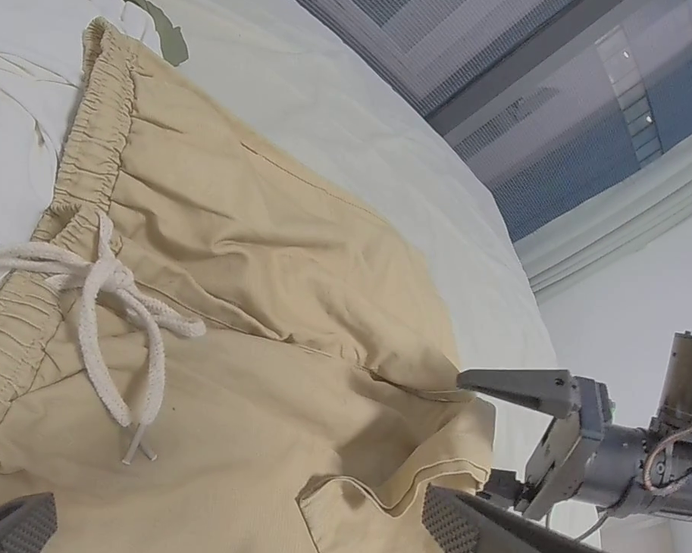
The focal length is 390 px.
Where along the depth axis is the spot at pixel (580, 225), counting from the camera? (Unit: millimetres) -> Estimated at 1333 millimetres.
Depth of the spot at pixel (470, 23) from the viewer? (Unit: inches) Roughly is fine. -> 43 inches from the camera.
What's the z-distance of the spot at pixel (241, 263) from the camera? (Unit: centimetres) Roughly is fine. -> The camera is 22 centimetres from the spot at pixel (241, 263).
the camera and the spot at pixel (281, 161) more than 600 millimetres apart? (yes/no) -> no
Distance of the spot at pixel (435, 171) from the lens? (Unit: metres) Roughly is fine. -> Roughly 0.84 metres from the viewpoint.
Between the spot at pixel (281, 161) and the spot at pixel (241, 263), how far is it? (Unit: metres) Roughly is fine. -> approx 0.18 metres
